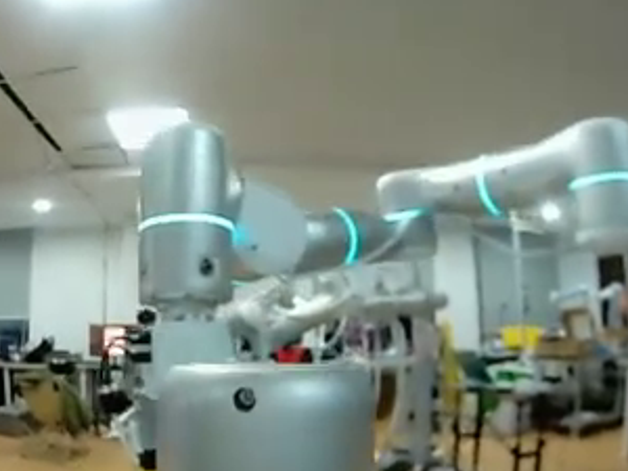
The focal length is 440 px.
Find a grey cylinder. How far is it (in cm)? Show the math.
Pixel: (185, 227)
Edge pixels: (141, 215), (231, 215)
Size in pixels = 231 - 141 = 90 px
True size ≈ 8.9 cm
Distance = focal length × true size / size in pixels = 440 × 8.9 / 90 = 43.5 cm
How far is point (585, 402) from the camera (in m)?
3.57
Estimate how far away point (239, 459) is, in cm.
7.6
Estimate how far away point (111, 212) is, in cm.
484.3
